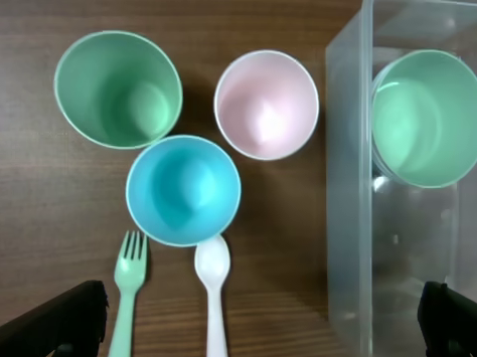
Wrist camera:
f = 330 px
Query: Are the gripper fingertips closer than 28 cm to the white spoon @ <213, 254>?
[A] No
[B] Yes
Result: B
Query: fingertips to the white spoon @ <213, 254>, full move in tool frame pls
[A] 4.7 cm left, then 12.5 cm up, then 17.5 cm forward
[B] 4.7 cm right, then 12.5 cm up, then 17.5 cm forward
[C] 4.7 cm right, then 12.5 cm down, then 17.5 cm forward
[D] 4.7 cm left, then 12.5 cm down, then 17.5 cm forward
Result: D
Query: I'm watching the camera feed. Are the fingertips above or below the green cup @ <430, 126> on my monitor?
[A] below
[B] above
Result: A
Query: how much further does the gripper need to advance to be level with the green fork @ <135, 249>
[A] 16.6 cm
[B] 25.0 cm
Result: A
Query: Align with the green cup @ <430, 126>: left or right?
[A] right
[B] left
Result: A
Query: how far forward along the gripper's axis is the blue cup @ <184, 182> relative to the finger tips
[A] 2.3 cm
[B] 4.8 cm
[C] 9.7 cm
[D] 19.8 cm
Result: D
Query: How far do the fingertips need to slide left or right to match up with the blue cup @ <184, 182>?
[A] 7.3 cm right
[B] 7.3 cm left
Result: B
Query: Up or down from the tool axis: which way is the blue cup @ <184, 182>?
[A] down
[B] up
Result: A
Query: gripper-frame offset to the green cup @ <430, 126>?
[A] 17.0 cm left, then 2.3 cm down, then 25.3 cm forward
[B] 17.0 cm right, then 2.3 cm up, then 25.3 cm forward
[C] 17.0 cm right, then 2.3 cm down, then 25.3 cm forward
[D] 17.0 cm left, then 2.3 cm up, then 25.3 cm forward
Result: C
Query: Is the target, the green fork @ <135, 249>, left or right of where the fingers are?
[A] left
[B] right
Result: A
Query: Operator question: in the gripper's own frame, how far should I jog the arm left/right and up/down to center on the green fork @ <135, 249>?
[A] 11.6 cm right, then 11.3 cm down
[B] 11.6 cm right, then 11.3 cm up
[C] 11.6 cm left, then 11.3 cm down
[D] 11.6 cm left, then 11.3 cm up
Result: C
